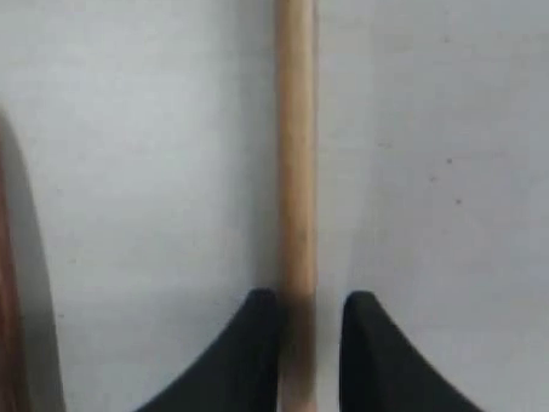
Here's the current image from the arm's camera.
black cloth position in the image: Not in view.
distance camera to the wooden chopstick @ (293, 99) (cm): 11.5
